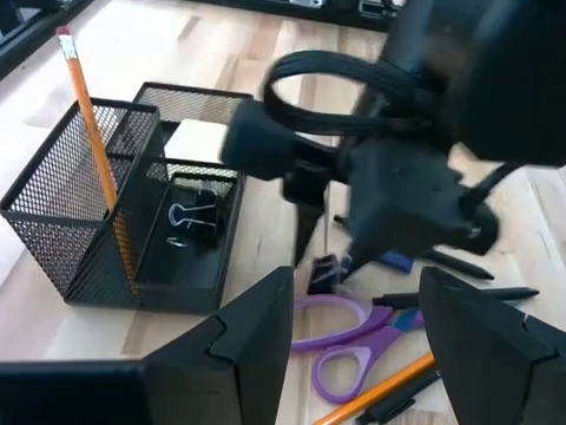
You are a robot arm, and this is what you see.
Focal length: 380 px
> For alignment with the orange pencil near (92, 118), would you move the gripper left or right?
left
> Find: distance between gripper tips and the binder clip near (189, 217).
around 22.5 centimeters
> What's the remaining forward stroke to the orange pencil near (92, 118)?
around 15.3 centimeters
> Find how much the orange pencil near (92, 118) is above or below the end effector axis, per the wrist camera.
up: 3.2 centimeters
